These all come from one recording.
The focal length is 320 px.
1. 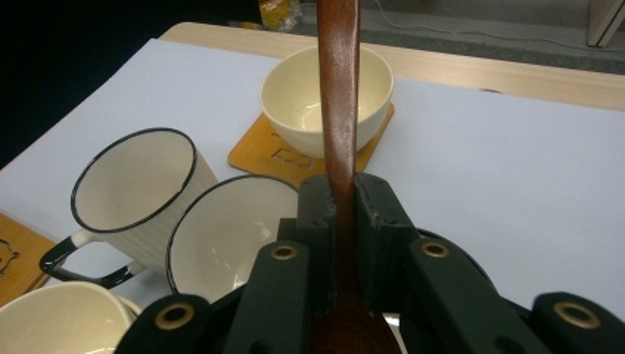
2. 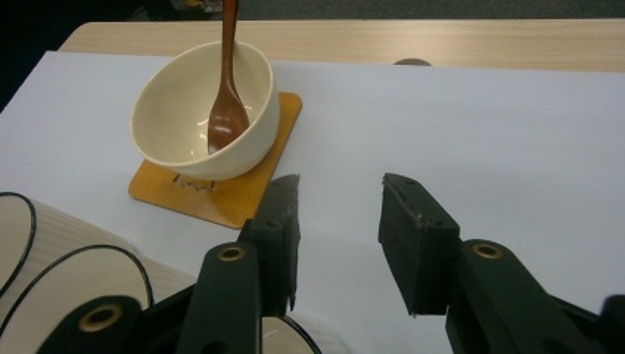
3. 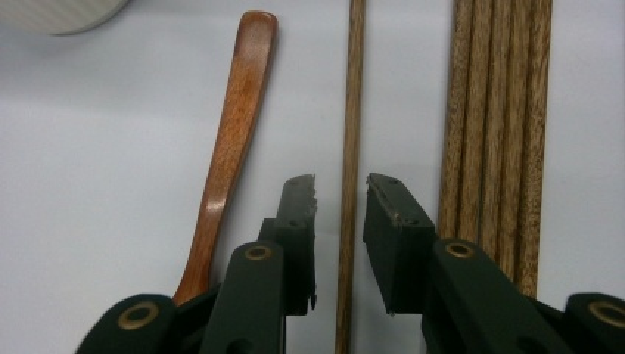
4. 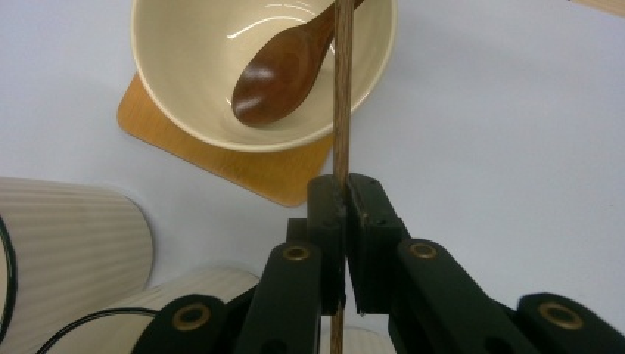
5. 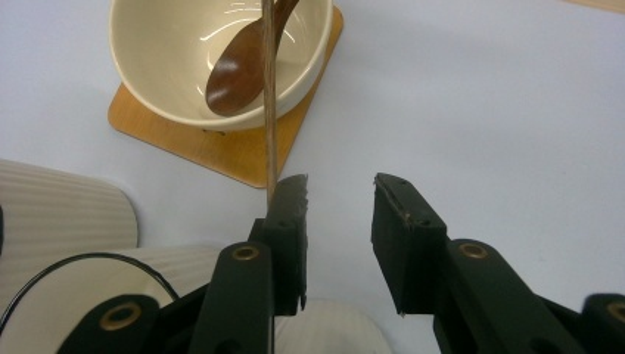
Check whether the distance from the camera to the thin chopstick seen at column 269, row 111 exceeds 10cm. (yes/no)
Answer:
Yes.
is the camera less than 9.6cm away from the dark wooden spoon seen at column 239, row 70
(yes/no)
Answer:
No.
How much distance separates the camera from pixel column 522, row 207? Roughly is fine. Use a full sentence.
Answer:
In camera coordinates, pixel column 522, row 207 has a depth of 20cm.
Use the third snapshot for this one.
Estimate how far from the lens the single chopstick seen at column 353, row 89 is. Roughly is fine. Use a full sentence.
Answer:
The single chopstick seen at column 353, row 89 is at a depth of 12cm.
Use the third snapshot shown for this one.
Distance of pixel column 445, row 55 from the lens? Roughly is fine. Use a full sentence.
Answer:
Looking through the camera, pixel column 445, row 55 is about 12cm away.
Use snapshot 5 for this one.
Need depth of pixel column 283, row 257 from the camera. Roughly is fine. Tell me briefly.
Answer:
The camera is separated from pixel column 283, row 257 by 8cm.
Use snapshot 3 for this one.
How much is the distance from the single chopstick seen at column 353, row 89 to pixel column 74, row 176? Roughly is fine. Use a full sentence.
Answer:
As the crow flies, the single chopstick seen at column 353, row 89 to pixel column 74, row 176 is 12cm.
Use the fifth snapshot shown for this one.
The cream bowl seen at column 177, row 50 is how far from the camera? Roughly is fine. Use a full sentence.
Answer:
The distance between the lens and the cream bowl seen at column 177, row 50 is 21cm.
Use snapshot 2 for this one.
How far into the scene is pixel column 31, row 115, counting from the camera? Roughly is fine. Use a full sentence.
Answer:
Looking through the camera, pixel column 31, row 115 is about 41cm away.
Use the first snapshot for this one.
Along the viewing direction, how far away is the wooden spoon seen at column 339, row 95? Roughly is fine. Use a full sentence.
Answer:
The distance from the camera to the wooden spoon seen at column 339, row 95 comes out to 9cm.
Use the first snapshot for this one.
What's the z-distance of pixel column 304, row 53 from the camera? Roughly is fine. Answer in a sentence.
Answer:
The distance from the camera to pixel column 304, row 53 comes out to 32cm.
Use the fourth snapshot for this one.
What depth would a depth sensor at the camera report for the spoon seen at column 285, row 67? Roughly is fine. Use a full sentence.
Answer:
The range from the camera to the spoon seen at column 285, row 67 is 17cm.
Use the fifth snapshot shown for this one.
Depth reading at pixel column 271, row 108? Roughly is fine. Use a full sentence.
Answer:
Pixel column 271, row 108 has a depth from the camera of 15cm.
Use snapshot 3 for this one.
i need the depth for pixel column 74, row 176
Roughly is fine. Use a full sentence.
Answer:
From where the picture was taken, pixel column 74, row 176 is about 13cm away.
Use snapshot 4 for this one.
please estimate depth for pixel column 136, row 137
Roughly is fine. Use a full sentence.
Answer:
Along the camera's viewing axis, pixel column 136, row 137 is 21cm out.
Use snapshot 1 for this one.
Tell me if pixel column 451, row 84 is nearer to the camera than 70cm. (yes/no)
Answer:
Yes.
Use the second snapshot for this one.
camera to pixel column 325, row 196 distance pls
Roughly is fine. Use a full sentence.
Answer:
The distance between the lens and pixel column 325, row 196 is 26cm.
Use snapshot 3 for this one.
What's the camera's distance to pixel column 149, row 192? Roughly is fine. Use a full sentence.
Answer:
The distance between the lens and pixel column 149, row 192 is 13cm.
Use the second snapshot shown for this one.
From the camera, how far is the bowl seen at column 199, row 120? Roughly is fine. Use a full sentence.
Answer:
The z-distance from the camera to the bowl seen at column 199, row 120 is 30cm.
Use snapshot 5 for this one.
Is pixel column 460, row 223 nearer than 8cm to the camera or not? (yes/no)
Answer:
No.
